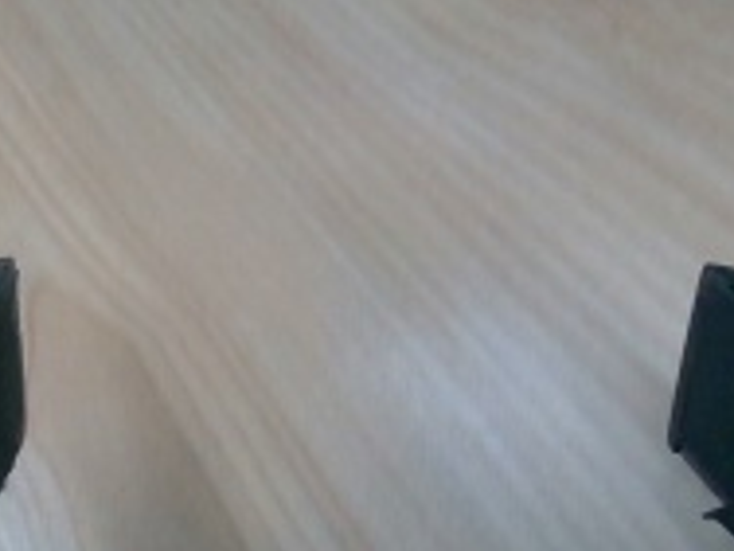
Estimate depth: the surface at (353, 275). about 16.2 cm
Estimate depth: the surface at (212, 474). about 13.6 cm
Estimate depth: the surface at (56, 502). about 13.2 cm
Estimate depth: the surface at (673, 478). about 14.0 cm
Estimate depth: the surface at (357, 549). about 13.0 cm
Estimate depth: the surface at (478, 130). about 18.6 cm
